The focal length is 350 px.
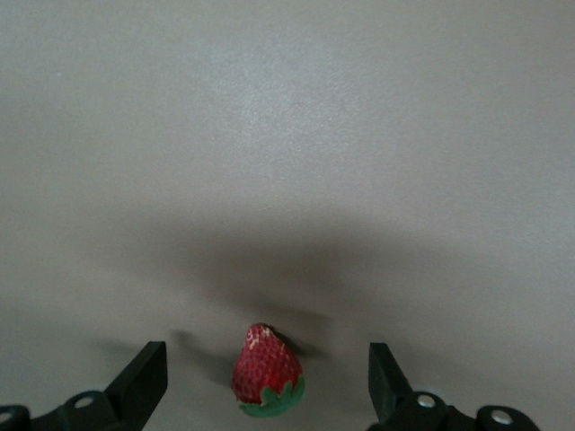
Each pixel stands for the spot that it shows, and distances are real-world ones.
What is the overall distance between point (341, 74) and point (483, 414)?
0.431 feet

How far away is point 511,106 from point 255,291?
138mm

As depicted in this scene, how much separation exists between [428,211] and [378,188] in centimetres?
2.4

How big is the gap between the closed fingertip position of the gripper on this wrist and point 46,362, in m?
0.107

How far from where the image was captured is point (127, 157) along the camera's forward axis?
15.4 cm

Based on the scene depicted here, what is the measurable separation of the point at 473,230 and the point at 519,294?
0.038 metres

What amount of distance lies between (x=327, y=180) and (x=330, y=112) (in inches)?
1.15

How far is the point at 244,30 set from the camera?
14.6 centimetres

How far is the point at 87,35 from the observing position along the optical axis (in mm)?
148

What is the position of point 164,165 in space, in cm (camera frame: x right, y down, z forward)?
(-5.6, -2.4, 15.4)

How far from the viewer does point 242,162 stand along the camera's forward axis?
0.501 ft

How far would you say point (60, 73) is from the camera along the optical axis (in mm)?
150

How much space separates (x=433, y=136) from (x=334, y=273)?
0.074 meters

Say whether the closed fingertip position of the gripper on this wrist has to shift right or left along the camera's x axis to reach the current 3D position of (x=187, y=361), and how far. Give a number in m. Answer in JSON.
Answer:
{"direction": "left", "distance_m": 0.038}

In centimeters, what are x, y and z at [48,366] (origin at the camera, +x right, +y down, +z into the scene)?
(-11.6, 7.1, 16.6)

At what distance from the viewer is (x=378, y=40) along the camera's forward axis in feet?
0.478

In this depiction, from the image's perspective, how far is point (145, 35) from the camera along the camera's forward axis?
14.8 cm

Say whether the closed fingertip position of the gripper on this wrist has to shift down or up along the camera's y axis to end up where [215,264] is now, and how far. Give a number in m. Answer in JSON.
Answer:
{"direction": "up", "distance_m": 0.042}

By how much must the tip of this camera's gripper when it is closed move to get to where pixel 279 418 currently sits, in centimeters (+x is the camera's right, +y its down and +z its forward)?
(0.5, 3.4, 0.2)

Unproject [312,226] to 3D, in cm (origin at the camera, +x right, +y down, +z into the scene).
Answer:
(1.0, 0.3, 15.5)

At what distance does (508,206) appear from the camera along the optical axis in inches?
6.00

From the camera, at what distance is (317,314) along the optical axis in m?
0.160
